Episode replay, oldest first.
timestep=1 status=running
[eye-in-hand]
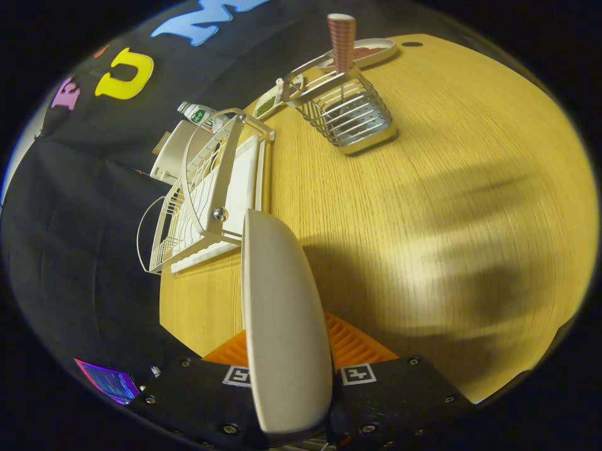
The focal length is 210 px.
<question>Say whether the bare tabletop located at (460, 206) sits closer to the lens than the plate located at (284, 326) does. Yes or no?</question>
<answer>No</answer>
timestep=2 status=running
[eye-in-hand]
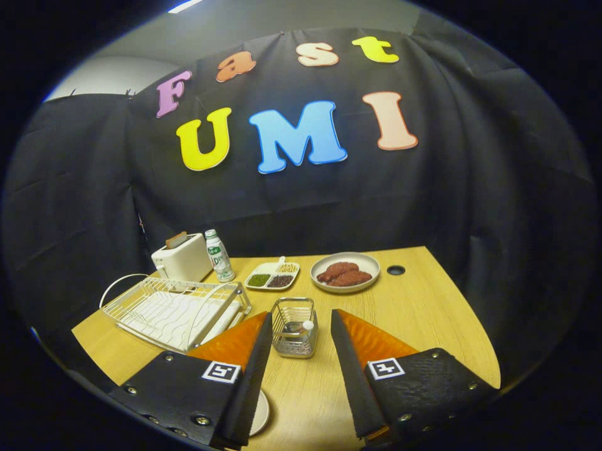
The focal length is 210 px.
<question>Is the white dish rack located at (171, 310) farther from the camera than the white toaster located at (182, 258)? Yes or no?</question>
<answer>No</answer>
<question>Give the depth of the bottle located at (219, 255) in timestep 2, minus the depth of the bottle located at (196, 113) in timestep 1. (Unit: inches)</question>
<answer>8.7</answer>
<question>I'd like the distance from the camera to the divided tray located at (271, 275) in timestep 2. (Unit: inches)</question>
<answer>24.0</answer>
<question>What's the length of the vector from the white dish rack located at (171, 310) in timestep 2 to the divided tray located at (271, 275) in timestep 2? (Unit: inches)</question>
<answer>13.2</answer>
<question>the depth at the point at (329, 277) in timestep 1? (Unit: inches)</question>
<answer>6.7</answer>
